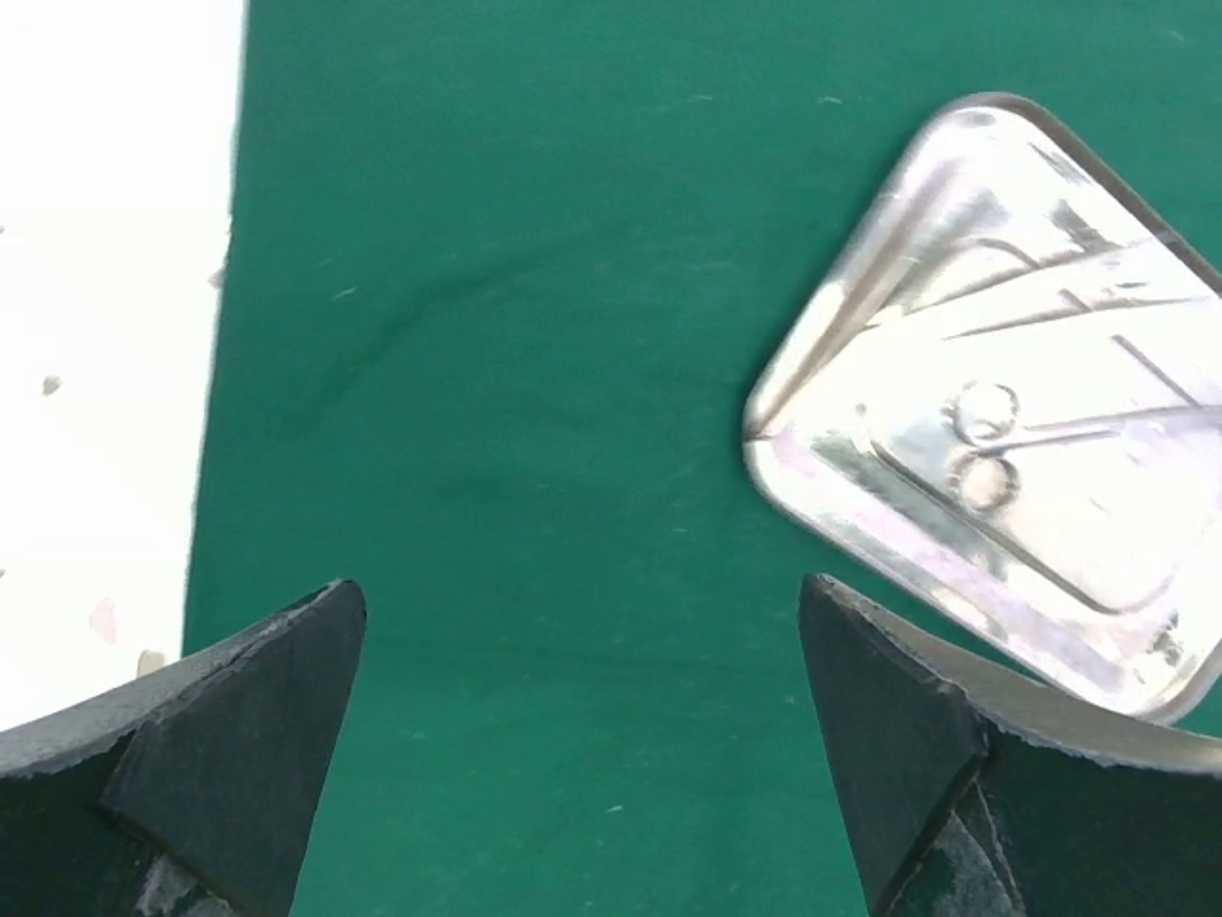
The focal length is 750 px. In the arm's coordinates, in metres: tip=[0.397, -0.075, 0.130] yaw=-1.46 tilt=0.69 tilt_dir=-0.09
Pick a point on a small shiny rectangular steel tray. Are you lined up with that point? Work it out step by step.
Small shiny rectangular steel tray: pixel (986, 409)
Going straight down, the gripper lands at: (542, 481)
Offset right in the picture ≈ 0.169 m
Offset up in the picture ≈ 0.023 m
Picture right, in the arm's axes = (cos(yaw), sin(yaw)) = (cos(-1.46), sin(-1.46)) = (0.111, -0.994)
Picture up, in the arm's axes = (-sin(yaw), cos(yaw)) = (0.994, 0.111)
Move = offset right × picture right + offset up × picture up = 0.169 × (0.111, -0.994) + 0.023 × (0.994, 0.111) = (0.042, -0.165) m
Goal = tip + move = (0.397, -0.075) + (0.042, -0.165) = (0.439, -0.240) m
Distance to move = √(0.042² + (-0.165)²) = 0.170 m
Lined up (within 0.02 m)? 0.170 ≥ 0.02, so no
